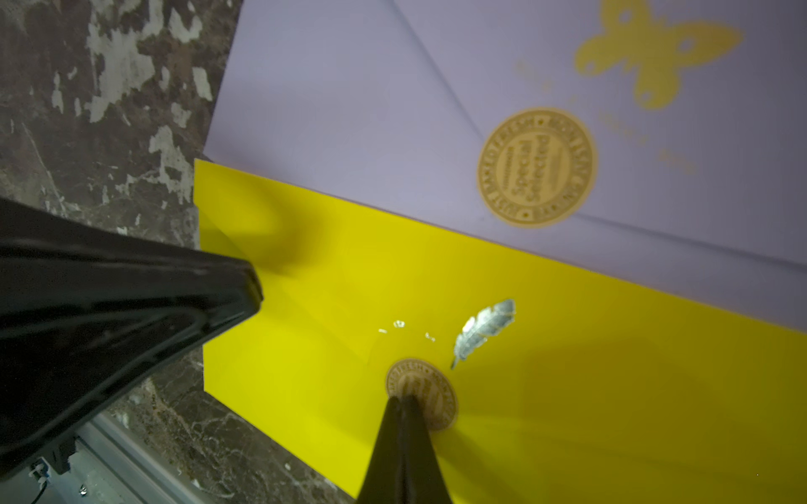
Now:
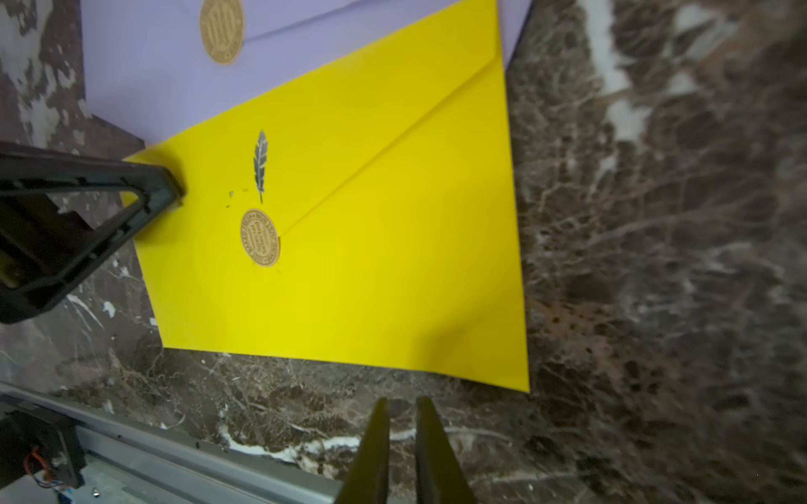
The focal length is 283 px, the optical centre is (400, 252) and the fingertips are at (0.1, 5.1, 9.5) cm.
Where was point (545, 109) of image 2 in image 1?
out of view
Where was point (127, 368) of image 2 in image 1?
[165, 403]
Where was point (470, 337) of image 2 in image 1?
out of view
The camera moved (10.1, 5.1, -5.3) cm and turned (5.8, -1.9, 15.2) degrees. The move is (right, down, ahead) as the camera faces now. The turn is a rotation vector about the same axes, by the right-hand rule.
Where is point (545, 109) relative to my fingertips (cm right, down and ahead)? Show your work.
Match in image 1: out of view, so can't triangulate
Depth ≈ 8.1 cm
Right of the camera ≈ 4.2 cm
Down from the camera ≈ -3.8 cm
Offset = (right, down, depth) - fingertips = (4.2, -3.8, 8.1) - (0.1, 5.1, 9.5) = (4.1, -8.9, -1.4) cm
Would the fingertips close on that exact spot? no
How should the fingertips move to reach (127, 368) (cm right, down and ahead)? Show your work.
Match in image 1: (165, 403)
Lens distortion: small
Without the rotation = (165, 403) rotated by (-5.8, 1.9, -15.2) degrees = (217, 497)
Shift in y = 497 - 368 = 129 px
Pixels from centre = 497 - 252 = 245 px
Depth = (focal length · move down - pixels from centre · move ahead) / shift = (283 · 5.1 - 245 · (-5.3)) / 129 = (1443.3 - (-1298.5)) / 129 = 2741.8 / 129 = 21.3 cm
Right of the camera ≈ -20.6 cm
Down from the camera ≈ 8.2 cm
Offset = (right, down, depth) - fingertips = (-20.6, 8.2, 21.3) - (0.1, 5.1, 9.5) = (-20.7, 3.1, 11.8) cm
Would the fingertips close on that exact spot? no
